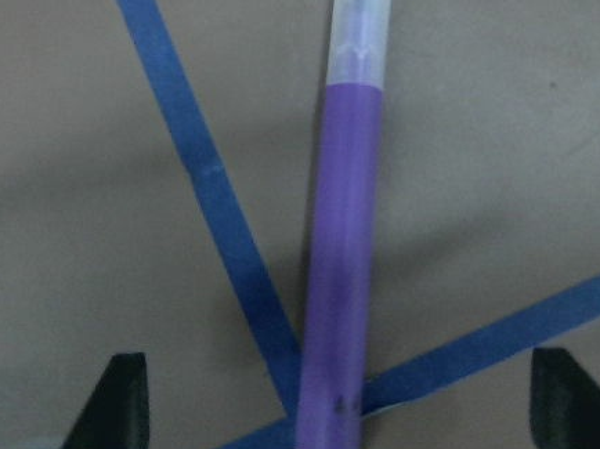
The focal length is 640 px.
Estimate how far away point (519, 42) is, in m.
0.180
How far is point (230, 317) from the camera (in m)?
0.170
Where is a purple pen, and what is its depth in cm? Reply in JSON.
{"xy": [329, 408], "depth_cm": 15.4}
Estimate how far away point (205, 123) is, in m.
0.177
